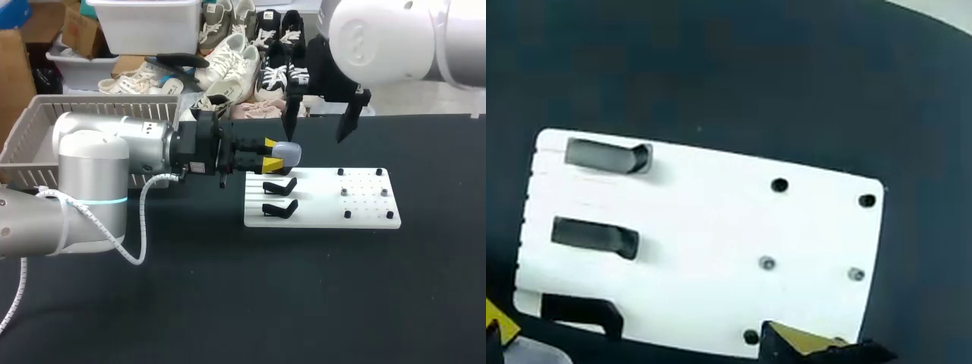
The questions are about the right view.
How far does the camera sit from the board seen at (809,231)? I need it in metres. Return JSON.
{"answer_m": 0.279}
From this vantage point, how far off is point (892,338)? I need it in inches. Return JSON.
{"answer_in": 11.3}
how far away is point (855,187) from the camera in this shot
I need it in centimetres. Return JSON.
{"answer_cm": 28.7}
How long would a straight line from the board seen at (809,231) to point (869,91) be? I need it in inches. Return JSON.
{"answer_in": 5.7}
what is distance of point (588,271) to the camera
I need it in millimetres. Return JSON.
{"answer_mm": 254}
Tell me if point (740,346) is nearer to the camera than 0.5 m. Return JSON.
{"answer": true}
